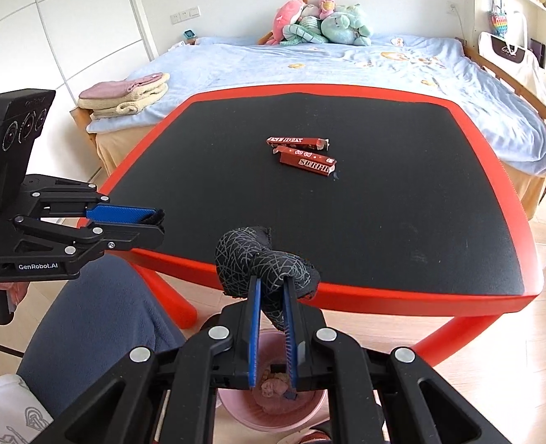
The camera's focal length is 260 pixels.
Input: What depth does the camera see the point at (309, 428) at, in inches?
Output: ~17.2 inches.
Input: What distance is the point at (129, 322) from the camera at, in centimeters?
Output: ~26.7 centimeters.
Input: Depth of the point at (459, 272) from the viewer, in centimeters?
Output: ~21.2 centimeters.
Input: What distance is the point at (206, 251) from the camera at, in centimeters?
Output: ~28.4 centimeters.
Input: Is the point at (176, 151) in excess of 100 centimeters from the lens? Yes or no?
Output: No.
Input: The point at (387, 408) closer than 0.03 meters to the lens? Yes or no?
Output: No.
